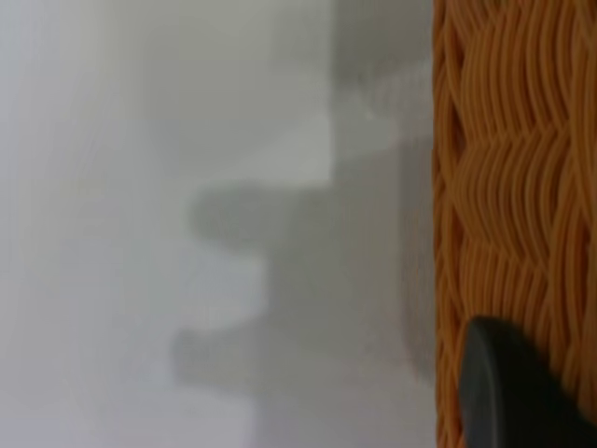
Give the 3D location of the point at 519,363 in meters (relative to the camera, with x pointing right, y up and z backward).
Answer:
(0.039, -0.024, -0.106)

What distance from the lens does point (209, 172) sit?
28.8 centimetres

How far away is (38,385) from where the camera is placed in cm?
28.7

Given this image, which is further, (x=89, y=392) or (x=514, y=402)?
(x=89, y=392)

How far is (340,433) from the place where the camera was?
0.290m

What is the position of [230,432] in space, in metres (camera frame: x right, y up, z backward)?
(-0.037, -0.102, -0.289)

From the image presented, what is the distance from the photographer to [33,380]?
287mm

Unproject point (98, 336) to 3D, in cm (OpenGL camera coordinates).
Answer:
(-10.3, -5.3, -28.8)

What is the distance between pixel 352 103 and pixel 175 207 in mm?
103

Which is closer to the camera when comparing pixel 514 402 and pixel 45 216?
pixel 514 402

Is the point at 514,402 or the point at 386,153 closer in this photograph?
the point at 514,402

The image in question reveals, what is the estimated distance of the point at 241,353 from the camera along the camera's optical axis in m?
0.289

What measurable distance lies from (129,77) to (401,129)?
0.139 m

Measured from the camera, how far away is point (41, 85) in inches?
11.26

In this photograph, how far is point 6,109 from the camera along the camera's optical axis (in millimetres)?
286

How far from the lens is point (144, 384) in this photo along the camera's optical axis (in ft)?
0.945

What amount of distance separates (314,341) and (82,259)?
4.85 inches

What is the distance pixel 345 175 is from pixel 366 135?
0.073ft

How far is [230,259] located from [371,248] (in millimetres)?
72

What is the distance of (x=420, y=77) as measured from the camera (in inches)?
11.31

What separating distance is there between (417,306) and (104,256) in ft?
0.522
